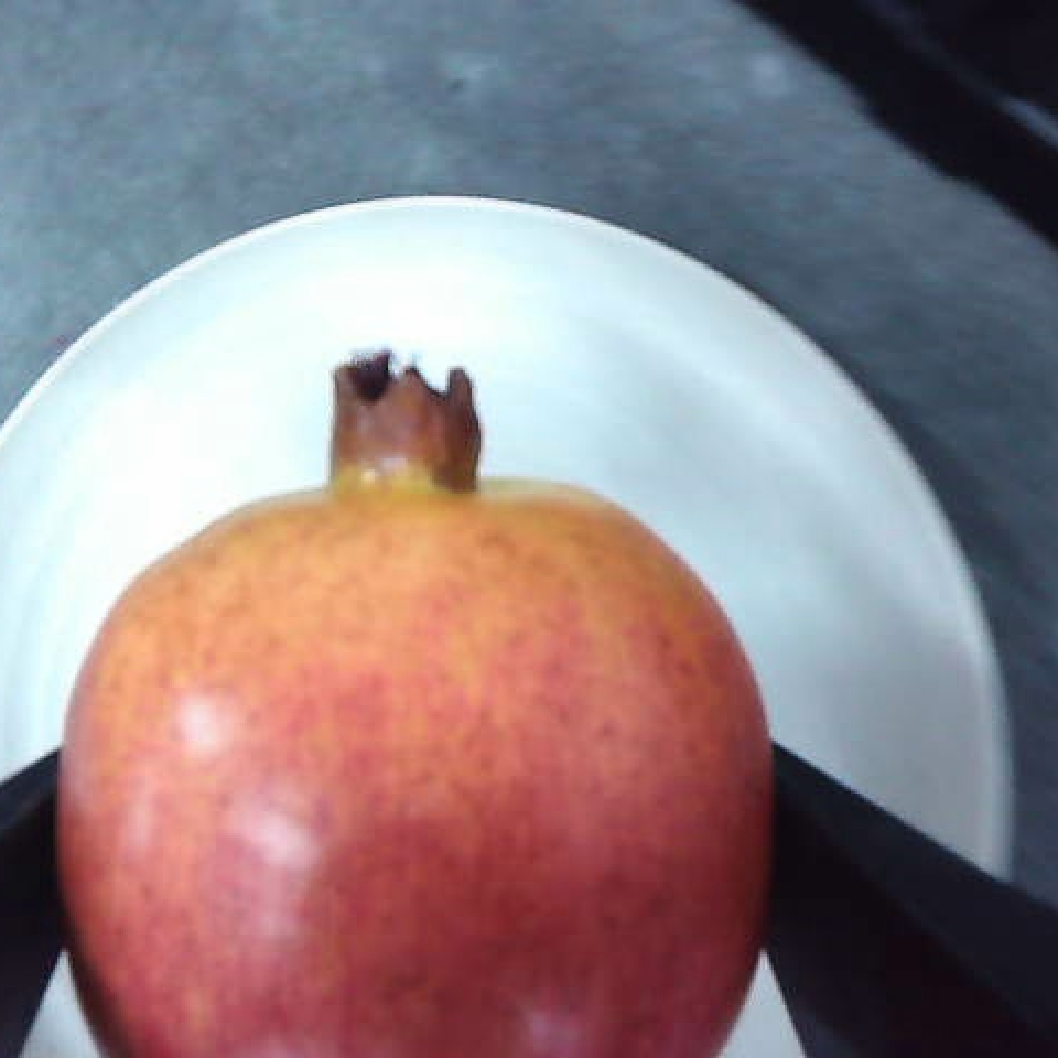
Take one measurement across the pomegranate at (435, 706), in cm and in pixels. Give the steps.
True span ≈ 6.8 cm
Endpoints: (71, 706), (759, 706)
Apparent span = 759 - 71 = 688 px
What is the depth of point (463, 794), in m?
0.079
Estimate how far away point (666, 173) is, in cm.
21.5
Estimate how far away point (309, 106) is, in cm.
23.5
